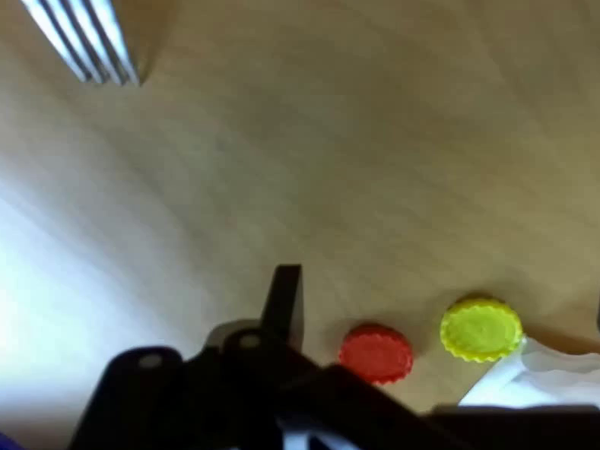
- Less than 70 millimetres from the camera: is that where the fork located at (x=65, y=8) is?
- no
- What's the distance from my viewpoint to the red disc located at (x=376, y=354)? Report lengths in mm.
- roughly 238 millimetres
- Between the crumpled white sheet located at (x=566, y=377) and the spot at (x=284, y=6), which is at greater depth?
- the crumpled white sheet located at (x=566, y=377)
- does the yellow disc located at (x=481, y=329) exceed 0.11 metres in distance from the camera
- yes
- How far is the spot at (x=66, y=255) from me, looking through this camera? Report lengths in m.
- roughly 0.243 metres
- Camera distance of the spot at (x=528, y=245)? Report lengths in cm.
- roughly 19.5 centimetres
